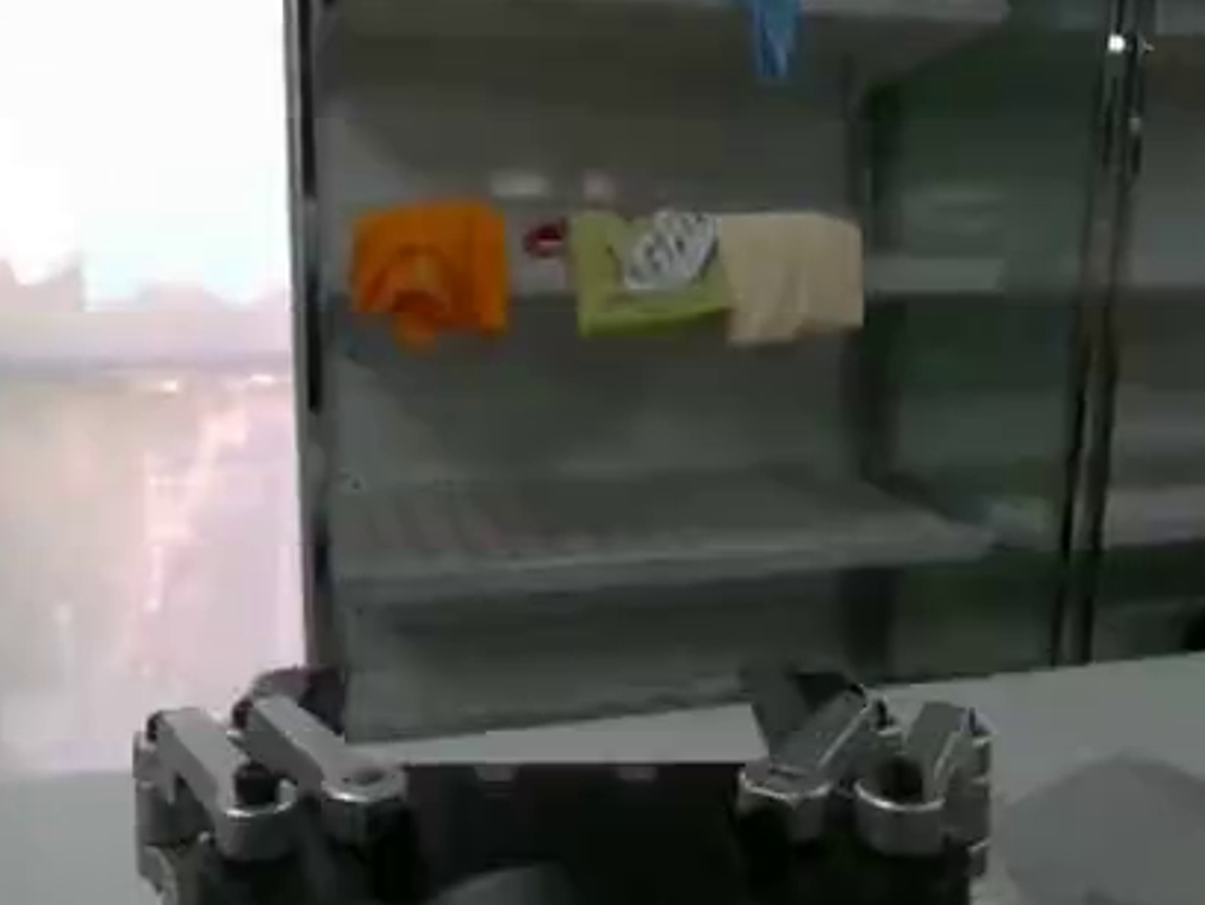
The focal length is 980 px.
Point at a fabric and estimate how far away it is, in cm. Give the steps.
Location: (431, 246)
Endpoints: (351, 279), (504, 270)
Apparent span = √((504 − 351)² + (279 − 270)²) = 153 px
Real span ≈ 17.7 cm
Depth = focal length × real span / apparent span = 980 × 17.7 / 153 = 113.4 cm
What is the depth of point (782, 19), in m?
1.184
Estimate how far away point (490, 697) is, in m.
1.594
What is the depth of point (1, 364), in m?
1.628
